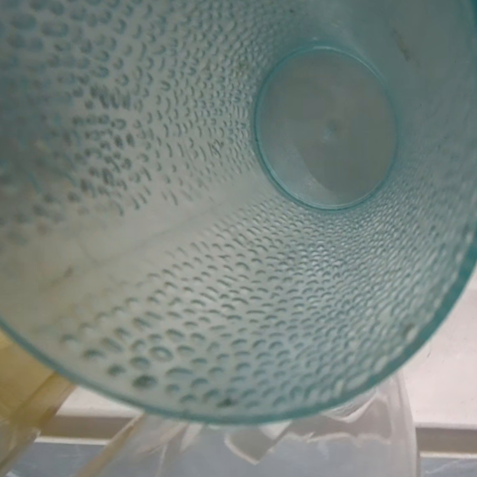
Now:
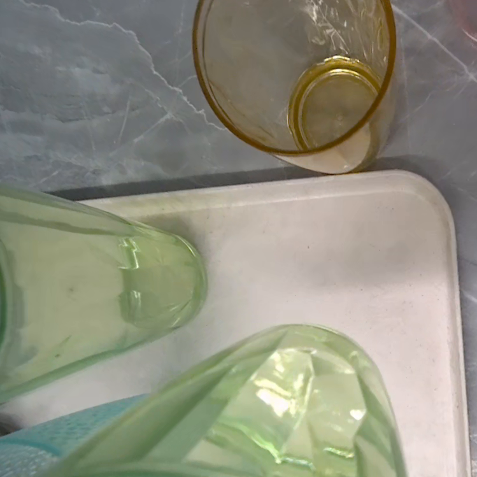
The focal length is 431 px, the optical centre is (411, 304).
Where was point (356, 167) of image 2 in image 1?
out of view
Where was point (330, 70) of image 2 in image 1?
out of view
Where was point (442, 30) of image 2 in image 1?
out of view
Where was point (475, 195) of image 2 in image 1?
out of view
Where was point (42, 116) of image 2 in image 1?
out of view
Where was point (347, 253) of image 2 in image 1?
out of view
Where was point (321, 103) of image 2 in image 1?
out of view
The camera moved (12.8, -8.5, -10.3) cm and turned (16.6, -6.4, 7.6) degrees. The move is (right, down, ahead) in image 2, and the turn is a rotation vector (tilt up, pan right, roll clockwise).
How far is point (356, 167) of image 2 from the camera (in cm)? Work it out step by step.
In image 1: out of view, so can't triangulate
Depth ≈ 24.6 cm
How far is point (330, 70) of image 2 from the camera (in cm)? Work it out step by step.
In image 1: out of view, so can't triangulate
Depth ≈ 25.8 cm
